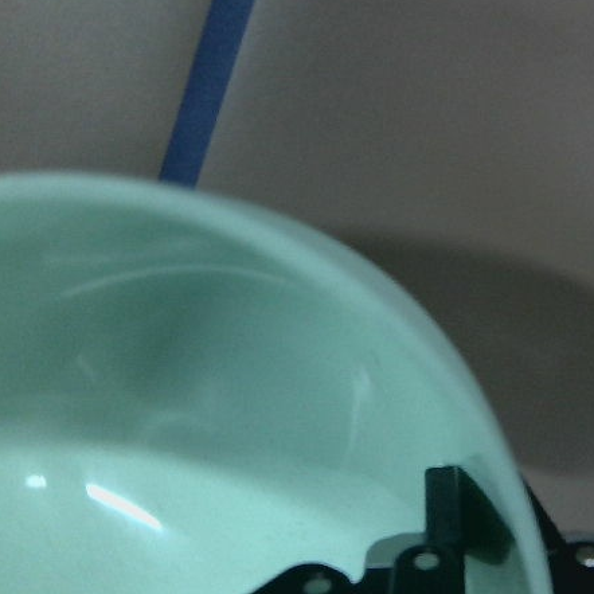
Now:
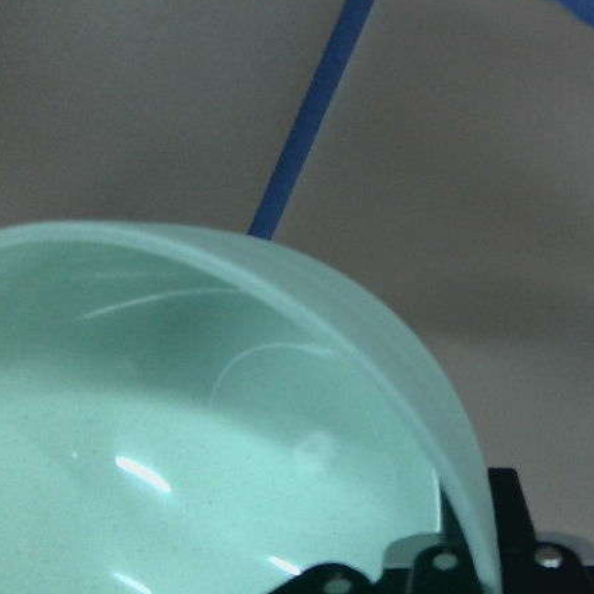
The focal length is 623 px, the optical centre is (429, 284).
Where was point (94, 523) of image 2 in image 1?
out of view
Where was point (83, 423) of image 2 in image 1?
out of view
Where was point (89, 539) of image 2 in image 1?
out of view
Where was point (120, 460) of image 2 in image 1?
out of view
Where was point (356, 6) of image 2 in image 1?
out of view
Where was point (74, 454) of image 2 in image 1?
out of view
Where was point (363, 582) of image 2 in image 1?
on the gripper
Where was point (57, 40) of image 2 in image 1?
out of view
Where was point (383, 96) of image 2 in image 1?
out of view
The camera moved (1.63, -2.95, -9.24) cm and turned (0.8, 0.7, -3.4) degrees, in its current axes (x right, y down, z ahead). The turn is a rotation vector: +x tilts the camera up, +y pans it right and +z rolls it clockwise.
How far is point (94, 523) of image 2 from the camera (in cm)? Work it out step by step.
Same point in image 1: out of view, so can't triangulate
Depth ≈ 18.6 cm
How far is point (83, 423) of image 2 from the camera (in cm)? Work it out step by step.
Same point in image 1: out of view, so can't triangulate
Depth ≈ 18.6 cm
